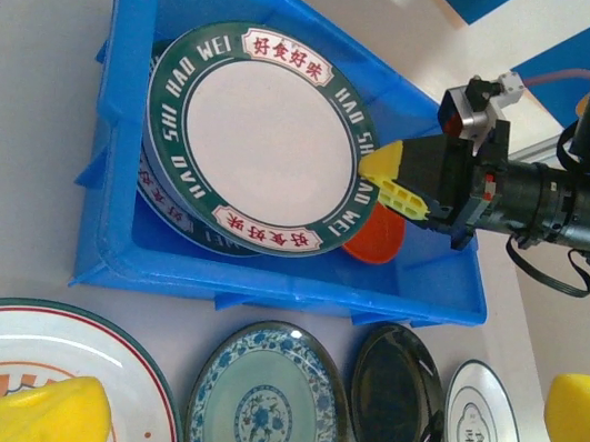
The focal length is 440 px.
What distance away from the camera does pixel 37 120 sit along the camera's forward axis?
0.940ft

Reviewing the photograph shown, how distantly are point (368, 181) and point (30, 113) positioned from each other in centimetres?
23.6

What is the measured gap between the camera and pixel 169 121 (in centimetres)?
28.3

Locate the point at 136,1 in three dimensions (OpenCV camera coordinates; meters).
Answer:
(-0.086, -0.119, 0.244)

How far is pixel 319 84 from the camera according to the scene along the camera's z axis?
1.171 feet

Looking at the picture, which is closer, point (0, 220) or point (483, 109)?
point (0, 220)

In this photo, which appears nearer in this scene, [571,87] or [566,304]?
[571,87]

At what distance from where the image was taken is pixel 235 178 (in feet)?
0.987

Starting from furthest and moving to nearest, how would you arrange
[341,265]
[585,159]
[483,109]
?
[341,265], [483,109], [585,159]

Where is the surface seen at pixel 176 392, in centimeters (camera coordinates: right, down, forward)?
(-7.9, 11.4, 28.9)

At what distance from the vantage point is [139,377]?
0.265m

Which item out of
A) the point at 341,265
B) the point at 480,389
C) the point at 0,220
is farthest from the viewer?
the point at 480,389

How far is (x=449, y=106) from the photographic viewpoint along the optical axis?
36.6 cm

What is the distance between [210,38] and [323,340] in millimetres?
265

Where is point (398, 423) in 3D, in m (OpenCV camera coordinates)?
(0.101, 0.199, 0.415)

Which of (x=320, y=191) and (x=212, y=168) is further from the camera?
(x=320, y=191)

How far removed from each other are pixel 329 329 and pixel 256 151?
183 mm

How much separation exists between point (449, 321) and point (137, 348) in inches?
9.92

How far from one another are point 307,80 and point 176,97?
0.367 ft

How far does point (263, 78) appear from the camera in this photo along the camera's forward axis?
337 mm

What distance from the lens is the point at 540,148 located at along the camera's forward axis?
2.706 feet

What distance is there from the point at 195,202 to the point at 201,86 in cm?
8.9

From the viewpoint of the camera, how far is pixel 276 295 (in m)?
0.254
